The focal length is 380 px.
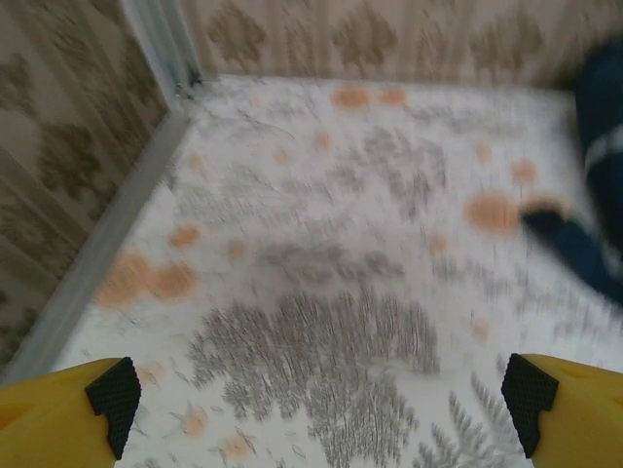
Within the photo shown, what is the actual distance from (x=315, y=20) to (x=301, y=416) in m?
0.368

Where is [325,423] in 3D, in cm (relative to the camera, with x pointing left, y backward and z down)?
(-0.6, -21.2, 10.6)

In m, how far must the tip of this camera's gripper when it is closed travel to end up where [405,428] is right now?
0.144

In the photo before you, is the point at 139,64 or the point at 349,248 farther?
the point at 139,64

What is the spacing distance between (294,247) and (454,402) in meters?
0.144

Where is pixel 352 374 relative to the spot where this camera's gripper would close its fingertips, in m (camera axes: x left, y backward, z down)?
(-0.021, -0.133, 0.049)

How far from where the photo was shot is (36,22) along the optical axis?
11.20 inches

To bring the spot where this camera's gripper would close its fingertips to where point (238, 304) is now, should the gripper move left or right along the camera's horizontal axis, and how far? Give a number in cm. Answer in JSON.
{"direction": "left", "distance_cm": 5.4}

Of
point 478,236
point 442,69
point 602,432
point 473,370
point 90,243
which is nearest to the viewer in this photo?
point 602,432

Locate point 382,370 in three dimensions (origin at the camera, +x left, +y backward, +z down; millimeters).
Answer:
(-40, -226, 81)

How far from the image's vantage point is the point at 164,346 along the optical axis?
245 millimetres

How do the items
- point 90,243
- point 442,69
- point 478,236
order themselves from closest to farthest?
point 478,236, point 90,243, point 442,69

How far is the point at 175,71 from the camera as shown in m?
0.427

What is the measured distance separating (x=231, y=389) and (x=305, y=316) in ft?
0.207

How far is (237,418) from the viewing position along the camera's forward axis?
0.217m

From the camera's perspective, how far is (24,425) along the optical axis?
6.2 centimetres

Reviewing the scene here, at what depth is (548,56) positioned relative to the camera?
371mm

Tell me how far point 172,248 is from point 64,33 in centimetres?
20.2

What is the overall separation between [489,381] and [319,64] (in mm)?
362

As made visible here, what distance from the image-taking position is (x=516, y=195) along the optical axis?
11.55 inches

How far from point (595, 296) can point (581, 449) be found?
0.218 m

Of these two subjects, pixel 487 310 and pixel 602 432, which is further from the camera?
pixel 487 310

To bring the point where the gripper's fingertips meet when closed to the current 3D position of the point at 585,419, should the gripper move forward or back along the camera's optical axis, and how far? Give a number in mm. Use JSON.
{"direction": "back", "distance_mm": 26}

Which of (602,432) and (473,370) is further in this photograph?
(473,370)

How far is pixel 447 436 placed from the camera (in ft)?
0.670

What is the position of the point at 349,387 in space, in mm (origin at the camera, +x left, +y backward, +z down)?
(-21, -223, 90)

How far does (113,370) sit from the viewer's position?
3.31 inches
